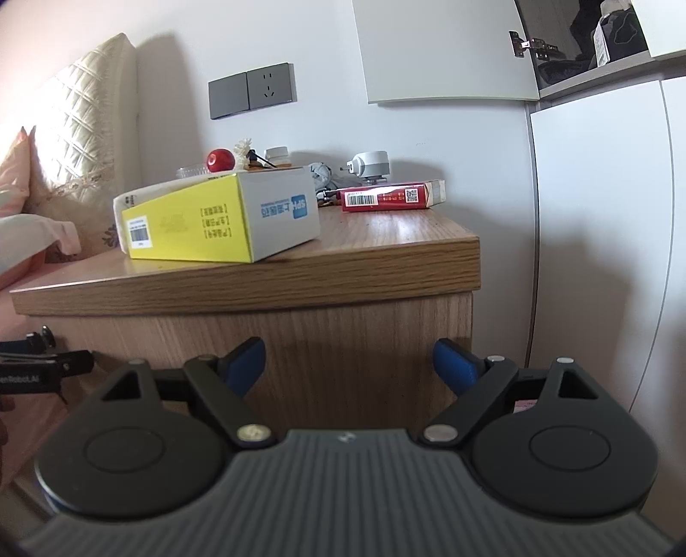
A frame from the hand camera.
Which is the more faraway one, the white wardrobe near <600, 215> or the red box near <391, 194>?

white wardrobe

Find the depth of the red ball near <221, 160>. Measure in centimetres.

30.7

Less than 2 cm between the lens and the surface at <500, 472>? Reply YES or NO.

NO

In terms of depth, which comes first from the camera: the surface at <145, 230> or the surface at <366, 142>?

surface at <145, 230>

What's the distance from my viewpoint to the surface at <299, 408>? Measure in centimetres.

17.4

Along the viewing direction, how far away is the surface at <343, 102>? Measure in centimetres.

54.5

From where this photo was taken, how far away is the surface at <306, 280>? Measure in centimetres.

14.3

